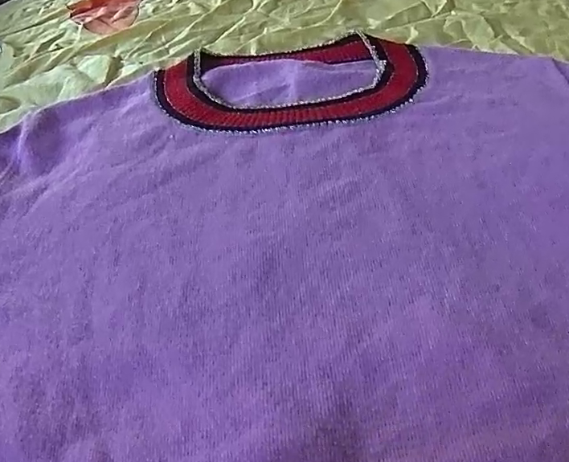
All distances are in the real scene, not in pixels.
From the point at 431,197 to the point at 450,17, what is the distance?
0.247 meters

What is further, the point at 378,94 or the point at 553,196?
the point at 378,94

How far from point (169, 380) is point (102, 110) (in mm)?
229

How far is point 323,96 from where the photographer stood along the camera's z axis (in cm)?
36.2

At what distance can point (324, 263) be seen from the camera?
25.2 cm

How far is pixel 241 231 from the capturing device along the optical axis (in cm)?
27.4

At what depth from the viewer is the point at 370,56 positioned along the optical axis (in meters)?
0.395

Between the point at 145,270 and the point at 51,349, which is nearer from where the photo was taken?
the point at 51,349

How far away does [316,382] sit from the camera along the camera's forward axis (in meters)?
0.207

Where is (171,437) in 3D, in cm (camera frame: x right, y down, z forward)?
(-4.0, 7.1, 19.9)

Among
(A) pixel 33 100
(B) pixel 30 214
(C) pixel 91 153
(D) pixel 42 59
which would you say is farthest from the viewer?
(D) pixel 42 59

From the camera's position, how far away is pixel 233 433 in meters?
0.196

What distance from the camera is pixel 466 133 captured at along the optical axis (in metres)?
0.319

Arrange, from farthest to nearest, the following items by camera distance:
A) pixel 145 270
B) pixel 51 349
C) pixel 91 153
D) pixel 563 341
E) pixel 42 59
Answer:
1. pixel 42 59
2. pixel 91 153
3. pixel 145 270
4. pixel 51 349
5. pixel 563 341

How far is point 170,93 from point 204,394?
0.761ft

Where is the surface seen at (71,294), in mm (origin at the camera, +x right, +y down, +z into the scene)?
(-96, 26, 260)

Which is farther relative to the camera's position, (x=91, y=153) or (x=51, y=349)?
(x=91, y=153)

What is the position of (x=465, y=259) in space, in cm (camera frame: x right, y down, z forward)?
(7.5, 1.1, 24.5)

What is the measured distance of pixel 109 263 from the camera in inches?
10.63

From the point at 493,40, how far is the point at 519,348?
29.4 centimetres

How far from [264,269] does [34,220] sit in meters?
0.136

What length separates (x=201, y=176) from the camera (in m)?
0.312
